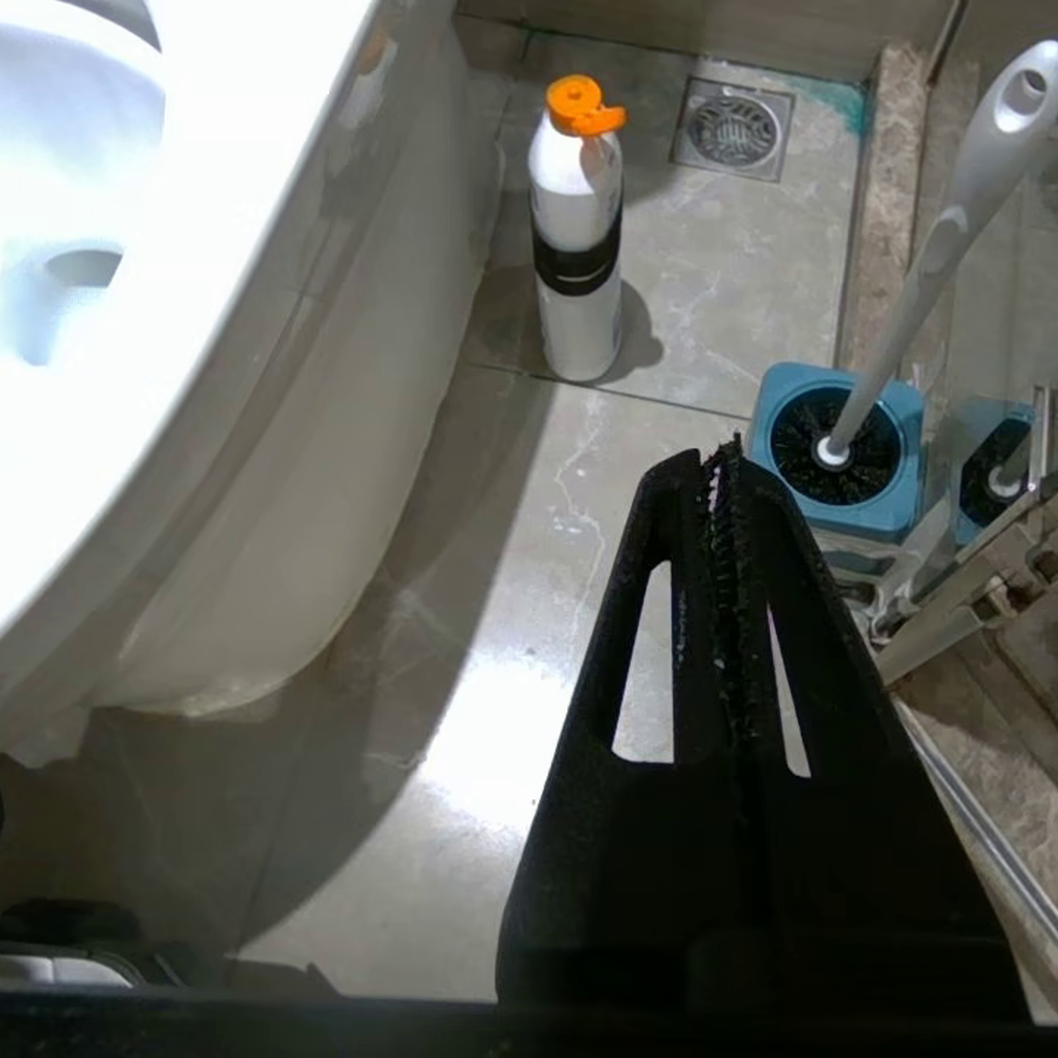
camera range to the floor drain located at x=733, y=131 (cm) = 85
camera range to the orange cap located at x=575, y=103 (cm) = 51
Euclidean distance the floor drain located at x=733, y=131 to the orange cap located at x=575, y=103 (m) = 0.38
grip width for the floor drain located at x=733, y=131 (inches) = 4
